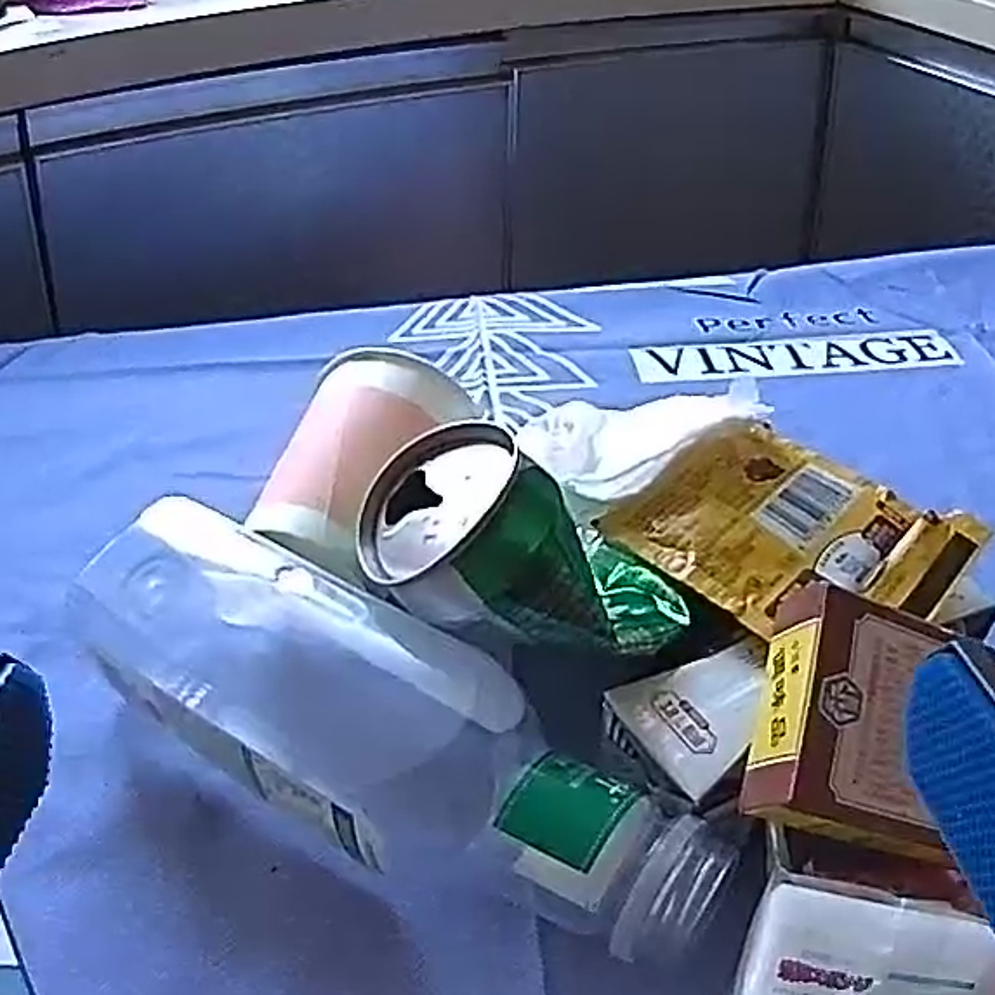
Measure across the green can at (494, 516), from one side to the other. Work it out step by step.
Real size ≈ 5.5 cm
Edge pixels: (477, 629), (508, 435)
Size in the image = √((508 − 477)² + (629 − 435)²) = 196 px
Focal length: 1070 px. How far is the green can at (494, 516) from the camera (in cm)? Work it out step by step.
Depth = focal length × real size / size in the image = 1070 × 5.5 / 196 = 30.0 cm
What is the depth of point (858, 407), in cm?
47.8
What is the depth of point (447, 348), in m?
0.535
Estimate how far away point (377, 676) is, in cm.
26.9
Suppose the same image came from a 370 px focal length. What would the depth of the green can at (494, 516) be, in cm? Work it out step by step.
Depth = focal length × real size / size in the image = 370 × 5.5 / 196 = 10.4 cm
